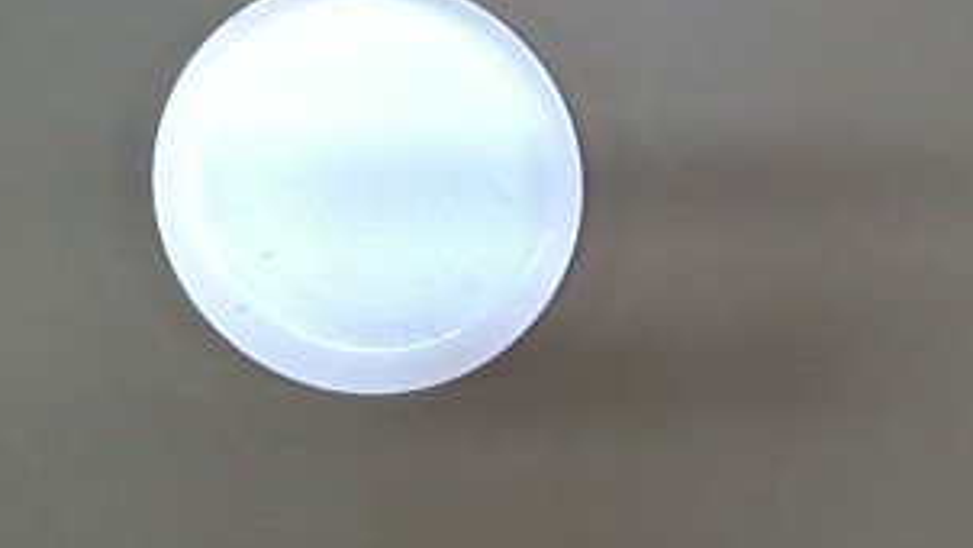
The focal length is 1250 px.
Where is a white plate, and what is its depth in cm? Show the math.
Position in the image: (365, 146)
Edges: (156, 183), (581, 183)
Apparent size = 581 − 156 = 425 px
Real size ≈ 18.5 cm
Distance = focal length × real size / apparent size = 1250 × 18.5 / 425 = 54.4 cm
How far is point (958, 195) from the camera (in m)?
0.563
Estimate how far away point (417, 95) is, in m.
0.547
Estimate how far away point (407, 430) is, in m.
0.577
